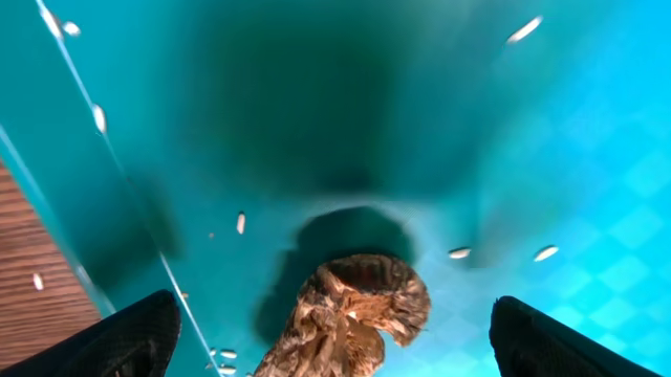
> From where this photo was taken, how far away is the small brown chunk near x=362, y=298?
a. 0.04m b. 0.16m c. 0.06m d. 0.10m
d
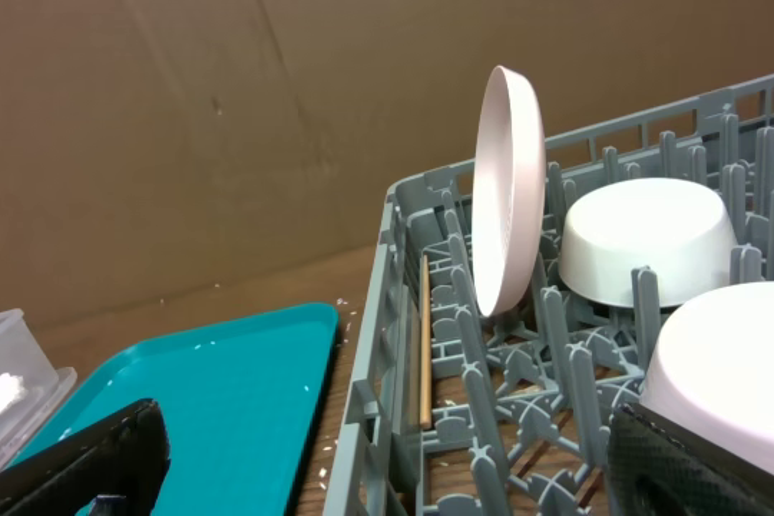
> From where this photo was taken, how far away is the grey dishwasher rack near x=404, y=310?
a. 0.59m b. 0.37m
b
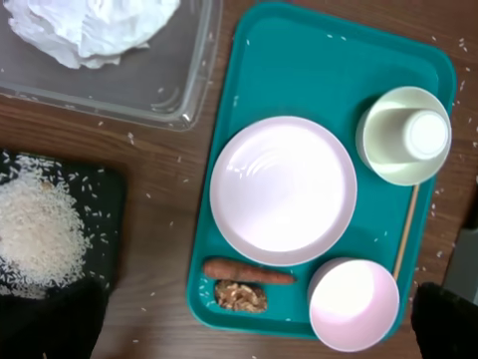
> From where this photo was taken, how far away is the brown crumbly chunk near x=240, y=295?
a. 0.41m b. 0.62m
a
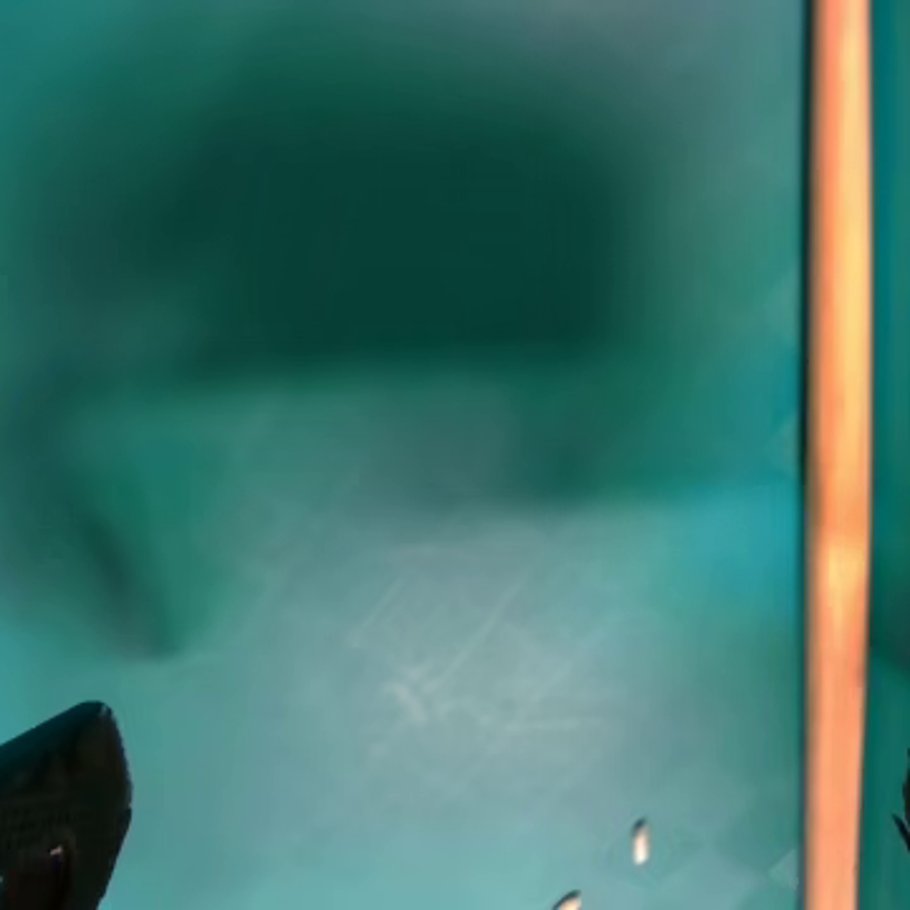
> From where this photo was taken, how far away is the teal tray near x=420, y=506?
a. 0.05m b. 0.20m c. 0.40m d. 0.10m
d
